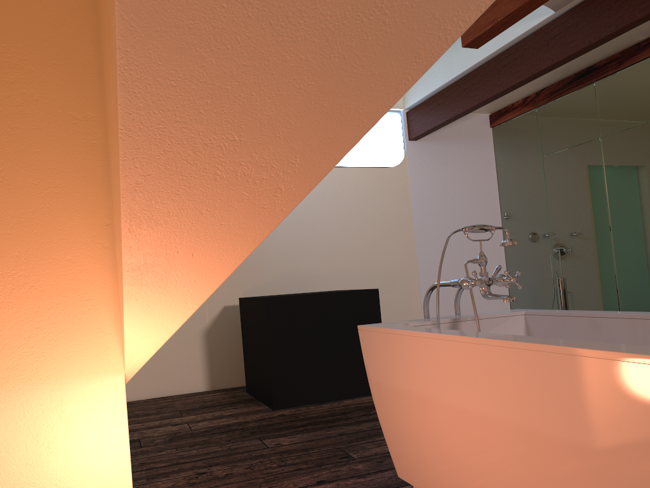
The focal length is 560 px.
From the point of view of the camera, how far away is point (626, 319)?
75.1 inches

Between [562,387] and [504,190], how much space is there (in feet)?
16.2

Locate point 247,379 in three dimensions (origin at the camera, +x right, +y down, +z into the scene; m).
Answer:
(-0.61, 0.90, 4.48)

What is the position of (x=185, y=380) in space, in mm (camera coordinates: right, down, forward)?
(-1165, 956, 4703)

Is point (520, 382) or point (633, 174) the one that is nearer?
point (520, 382)

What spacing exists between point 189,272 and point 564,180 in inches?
182

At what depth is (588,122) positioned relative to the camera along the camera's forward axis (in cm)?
485

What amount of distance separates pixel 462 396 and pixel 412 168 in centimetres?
425

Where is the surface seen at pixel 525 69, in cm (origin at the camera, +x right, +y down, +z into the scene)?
(146, -143, 407)

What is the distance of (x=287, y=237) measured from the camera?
5.09 metres

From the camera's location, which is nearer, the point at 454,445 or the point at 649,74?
the point at 454,445

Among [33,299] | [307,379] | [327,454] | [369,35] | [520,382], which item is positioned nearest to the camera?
[369,35]

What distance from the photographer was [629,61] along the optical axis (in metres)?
4.43

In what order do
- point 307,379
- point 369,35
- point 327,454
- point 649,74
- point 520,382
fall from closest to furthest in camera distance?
point 369,35, point 520,382, point 327,454, point 307,379, point 649,74

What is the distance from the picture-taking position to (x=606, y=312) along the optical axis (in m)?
2.01

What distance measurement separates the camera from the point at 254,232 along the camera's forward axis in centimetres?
124

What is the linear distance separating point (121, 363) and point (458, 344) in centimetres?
101

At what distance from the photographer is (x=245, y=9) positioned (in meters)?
0.79

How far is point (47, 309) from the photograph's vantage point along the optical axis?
164 cm

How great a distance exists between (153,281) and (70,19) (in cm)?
99

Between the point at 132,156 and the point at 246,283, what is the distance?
3.99m

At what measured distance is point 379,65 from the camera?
3.04 ft

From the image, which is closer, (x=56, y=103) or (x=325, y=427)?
(x=56, y=103)
